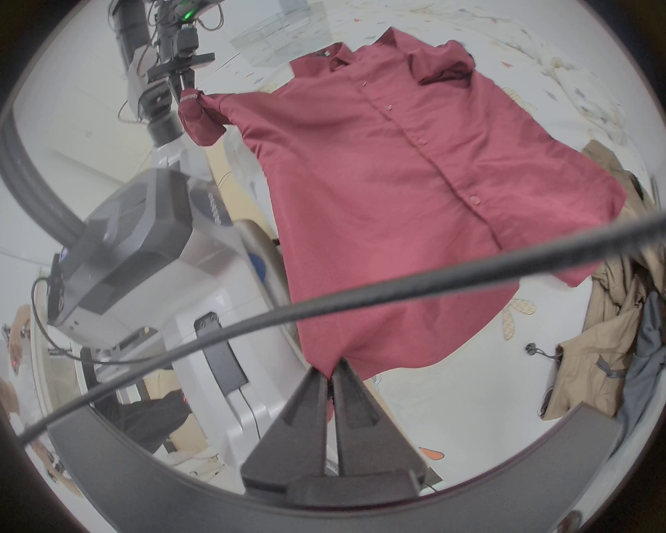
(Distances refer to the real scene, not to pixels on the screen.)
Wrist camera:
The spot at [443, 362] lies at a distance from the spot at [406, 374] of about 4.1 cm.
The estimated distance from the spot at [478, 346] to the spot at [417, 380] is 7.6 cm.
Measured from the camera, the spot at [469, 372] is 14.7 cm away.
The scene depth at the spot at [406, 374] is 16.7 cm.
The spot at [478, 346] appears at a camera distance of 15.0 cm.
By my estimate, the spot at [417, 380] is 16.2 cm from the camera.
